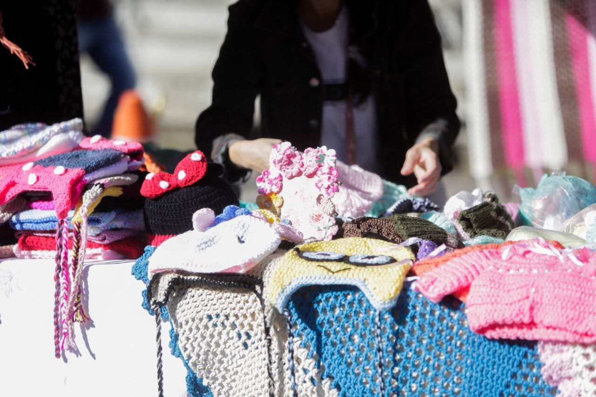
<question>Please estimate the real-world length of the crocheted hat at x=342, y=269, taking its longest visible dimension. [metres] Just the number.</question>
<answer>0.20</answer>
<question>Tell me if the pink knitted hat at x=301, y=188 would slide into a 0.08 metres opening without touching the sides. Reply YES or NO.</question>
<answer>NO</answer>
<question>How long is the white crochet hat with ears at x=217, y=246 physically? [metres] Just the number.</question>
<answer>0.20</answer>
